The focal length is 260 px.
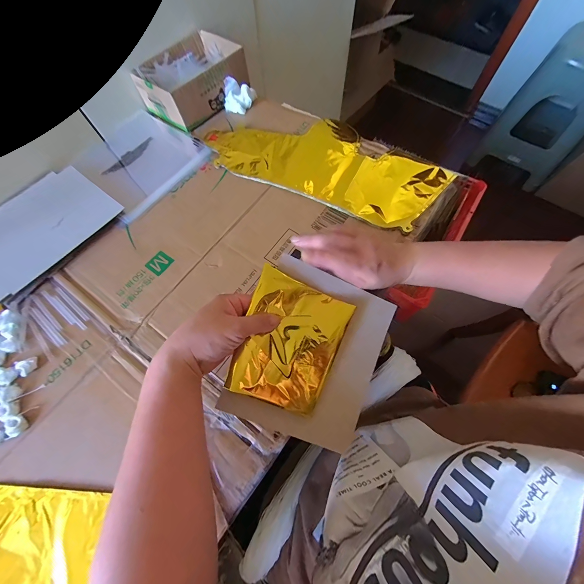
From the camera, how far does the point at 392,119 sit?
158.5cm

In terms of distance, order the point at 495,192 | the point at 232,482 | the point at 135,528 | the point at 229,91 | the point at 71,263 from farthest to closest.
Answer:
the point at 495,192
the point at 229,91
the point at 71,263
the point at 232,482
the point at 135,528

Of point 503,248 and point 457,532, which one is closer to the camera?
point 457,532

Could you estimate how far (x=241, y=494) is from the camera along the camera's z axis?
284 millimetres

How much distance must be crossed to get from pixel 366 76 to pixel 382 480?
5.983ft

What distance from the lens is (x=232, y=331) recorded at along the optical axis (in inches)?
10.17

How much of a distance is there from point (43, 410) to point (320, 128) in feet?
1.959

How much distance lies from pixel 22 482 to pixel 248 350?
0.958 ft

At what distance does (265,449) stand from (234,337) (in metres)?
0.146

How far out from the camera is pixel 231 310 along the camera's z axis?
28.4cm

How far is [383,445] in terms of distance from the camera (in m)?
0.331

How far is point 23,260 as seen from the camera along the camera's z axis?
0.399 meters

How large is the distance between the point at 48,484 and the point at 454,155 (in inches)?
80.88

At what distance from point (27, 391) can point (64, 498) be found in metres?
0.139

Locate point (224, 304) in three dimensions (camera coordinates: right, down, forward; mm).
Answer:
(-73, 14, 283)

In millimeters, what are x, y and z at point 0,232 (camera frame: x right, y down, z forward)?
(-475, -97, 421)

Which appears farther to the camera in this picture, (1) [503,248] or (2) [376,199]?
(2) [376,199]

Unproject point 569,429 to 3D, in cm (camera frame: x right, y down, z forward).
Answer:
(21.6, 10.6, 20.0)

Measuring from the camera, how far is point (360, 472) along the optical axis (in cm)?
30.0

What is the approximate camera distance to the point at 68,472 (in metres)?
0.288

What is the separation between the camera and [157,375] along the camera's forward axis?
232 millimetres

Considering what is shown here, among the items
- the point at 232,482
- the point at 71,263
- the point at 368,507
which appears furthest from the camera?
the point at 71,263

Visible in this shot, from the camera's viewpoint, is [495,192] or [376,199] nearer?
[376,199]
